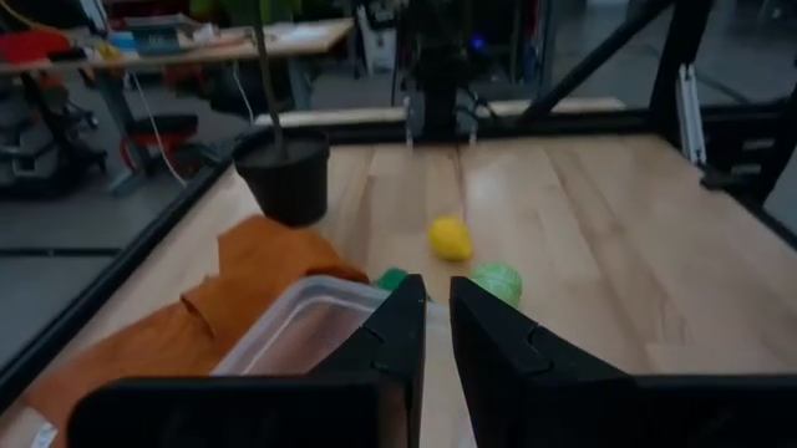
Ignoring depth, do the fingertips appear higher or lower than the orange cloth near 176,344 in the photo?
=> In the photo, the fingertips appear higher than the orange cloth near 176,344.
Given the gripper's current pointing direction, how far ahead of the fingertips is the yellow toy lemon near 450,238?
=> 29.8 cm along the approach axis.
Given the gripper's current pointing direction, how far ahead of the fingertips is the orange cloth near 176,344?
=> 20.2 cm along the approach axis.
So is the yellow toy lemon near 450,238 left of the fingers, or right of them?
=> From what I can see, right.
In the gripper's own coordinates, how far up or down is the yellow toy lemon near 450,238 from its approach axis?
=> It's 9.9 cm down in the gripper's frame.
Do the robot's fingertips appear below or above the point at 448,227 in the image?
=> The robot's fingertips appear below the point at 448,227 in the image.
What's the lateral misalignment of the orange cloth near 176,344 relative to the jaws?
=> Around 21.1 cm to the left.
